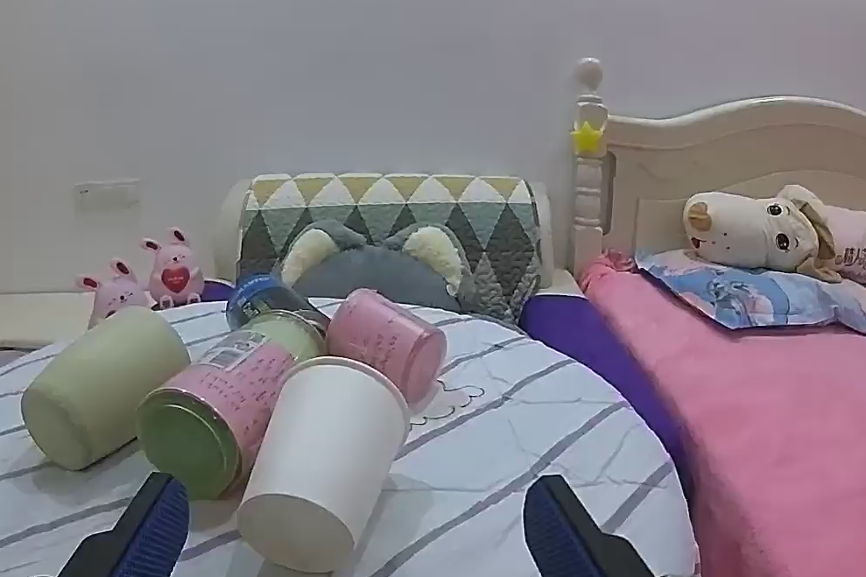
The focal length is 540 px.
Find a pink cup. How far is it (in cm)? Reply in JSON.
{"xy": [386, 348], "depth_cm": 35.5}
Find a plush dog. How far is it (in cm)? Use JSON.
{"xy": [802, 234], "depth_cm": 87.3}
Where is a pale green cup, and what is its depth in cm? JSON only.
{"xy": [102, 387], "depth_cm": 29.6}
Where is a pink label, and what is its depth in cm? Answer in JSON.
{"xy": [251, 385], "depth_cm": 28.6}
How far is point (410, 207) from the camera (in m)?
1.134
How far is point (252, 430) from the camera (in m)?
0.271
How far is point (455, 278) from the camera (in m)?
1.027
